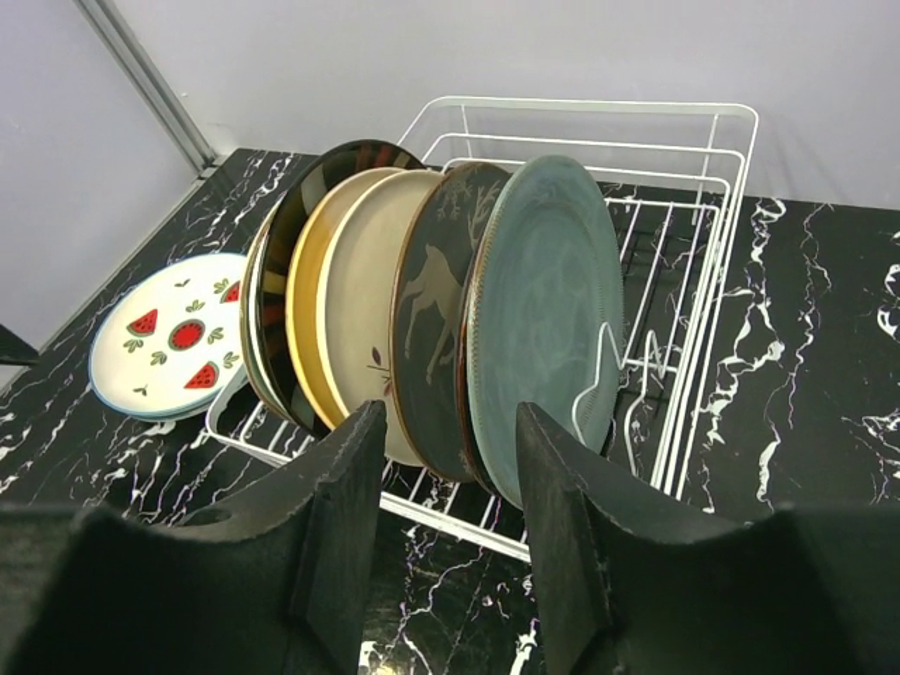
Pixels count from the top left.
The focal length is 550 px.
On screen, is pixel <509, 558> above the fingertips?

Nope.

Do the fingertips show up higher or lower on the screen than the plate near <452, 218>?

The fingertips are lower in the picture.

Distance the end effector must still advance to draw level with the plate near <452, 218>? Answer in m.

I'd say 0.200 m.

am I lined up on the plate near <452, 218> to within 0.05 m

Nope.

